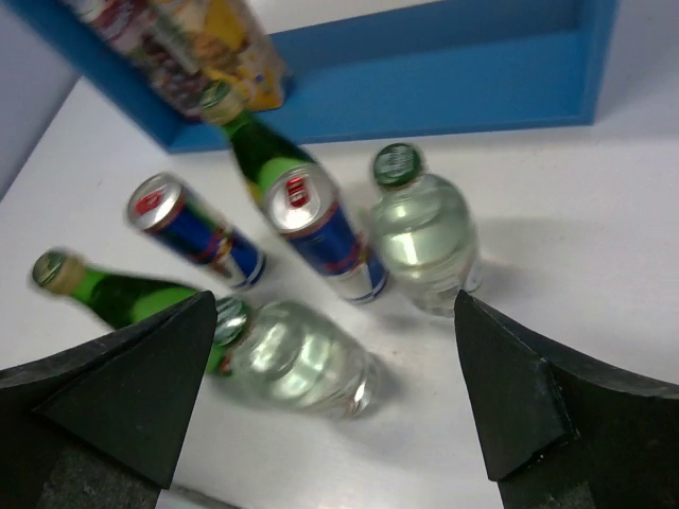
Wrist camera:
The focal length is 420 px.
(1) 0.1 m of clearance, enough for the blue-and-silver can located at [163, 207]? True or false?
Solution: true
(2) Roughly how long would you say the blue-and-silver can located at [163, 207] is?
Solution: 0.135 m
